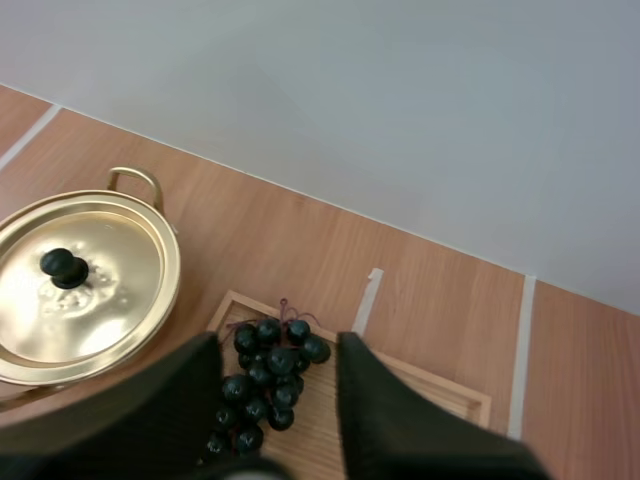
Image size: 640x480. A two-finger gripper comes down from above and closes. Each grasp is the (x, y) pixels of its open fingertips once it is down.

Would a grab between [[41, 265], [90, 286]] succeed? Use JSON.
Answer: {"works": true}

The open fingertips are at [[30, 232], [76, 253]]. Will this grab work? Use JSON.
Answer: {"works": false, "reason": "finger_hits_object"}

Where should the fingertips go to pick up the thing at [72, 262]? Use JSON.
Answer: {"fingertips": [[19, 300], [114, 245]]}

